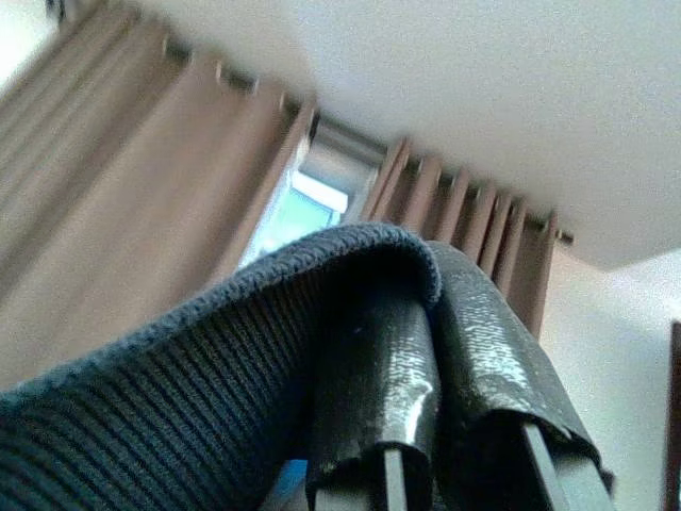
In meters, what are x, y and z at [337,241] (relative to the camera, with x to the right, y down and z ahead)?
(-0.001, -0.001, 0.068)

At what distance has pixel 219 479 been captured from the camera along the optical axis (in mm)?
66

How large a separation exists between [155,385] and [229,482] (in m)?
0.02

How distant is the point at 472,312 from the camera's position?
0.07 meters

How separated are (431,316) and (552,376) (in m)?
0.02

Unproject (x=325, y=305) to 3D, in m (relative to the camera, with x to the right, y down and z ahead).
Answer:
(-0.003, 0.009, 0.072)

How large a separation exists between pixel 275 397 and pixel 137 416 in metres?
0.02

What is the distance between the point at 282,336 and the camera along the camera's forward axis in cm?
6.8

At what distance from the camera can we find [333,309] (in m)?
0.07

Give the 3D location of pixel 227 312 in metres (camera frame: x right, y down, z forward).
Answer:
(-0.017, 0.009, 0.064)

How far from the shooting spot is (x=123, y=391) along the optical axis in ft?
0.19

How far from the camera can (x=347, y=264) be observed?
7.2cm

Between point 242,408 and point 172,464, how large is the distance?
0.01m

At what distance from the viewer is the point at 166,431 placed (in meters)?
0.06

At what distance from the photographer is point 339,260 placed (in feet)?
0.23

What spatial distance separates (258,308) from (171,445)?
0.02 meters

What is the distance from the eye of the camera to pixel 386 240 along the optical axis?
7.0cm
